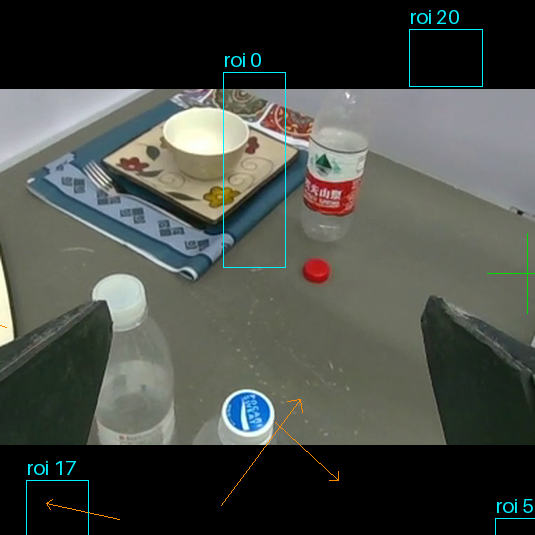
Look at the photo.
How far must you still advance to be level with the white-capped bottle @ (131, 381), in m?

0.081 m.

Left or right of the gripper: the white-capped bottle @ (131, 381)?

Left.

